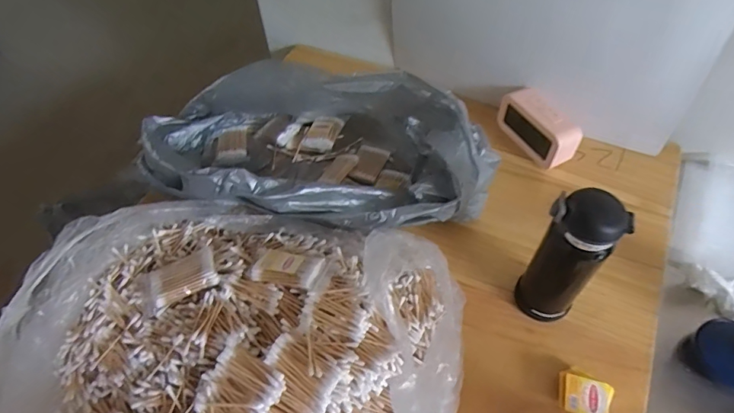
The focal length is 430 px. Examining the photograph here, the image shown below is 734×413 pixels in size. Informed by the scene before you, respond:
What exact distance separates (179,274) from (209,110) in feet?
1.167

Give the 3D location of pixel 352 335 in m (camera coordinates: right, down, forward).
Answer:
(-0.016, 0.132, 0.450)

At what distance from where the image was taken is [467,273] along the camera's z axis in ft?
2.060

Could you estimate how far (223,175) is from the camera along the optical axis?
55.0cm

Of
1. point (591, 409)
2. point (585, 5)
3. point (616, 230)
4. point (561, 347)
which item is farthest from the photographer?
point (585, 5)

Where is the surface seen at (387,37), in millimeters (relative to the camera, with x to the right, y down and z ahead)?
(40, -332, 839)

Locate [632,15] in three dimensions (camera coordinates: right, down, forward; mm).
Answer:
(365, -264, 604)

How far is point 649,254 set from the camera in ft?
1.999

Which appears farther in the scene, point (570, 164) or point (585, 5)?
point (570, 164)

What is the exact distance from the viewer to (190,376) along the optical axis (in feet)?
1.469

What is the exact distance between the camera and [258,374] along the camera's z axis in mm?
413

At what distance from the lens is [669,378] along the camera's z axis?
1.993 ft

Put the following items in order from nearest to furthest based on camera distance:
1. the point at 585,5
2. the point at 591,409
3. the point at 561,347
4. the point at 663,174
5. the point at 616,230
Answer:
1. the point at 616,230
2. the point at 591,409
3. the point at 561,347
4. the point at 585,5
5. the point at 663,174

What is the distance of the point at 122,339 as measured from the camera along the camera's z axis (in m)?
0.480

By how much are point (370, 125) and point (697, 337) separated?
0.553 meters

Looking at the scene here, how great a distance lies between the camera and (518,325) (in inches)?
22.86

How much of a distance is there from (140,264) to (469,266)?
443 mm

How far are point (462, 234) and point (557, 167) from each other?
0.204 metres

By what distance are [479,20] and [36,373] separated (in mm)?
790

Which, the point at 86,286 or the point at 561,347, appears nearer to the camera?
the point at 86,286

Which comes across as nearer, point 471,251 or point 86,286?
point 86,286

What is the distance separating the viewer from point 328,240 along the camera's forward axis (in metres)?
0.584

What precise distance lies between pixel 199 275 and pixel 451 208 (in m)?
0.317
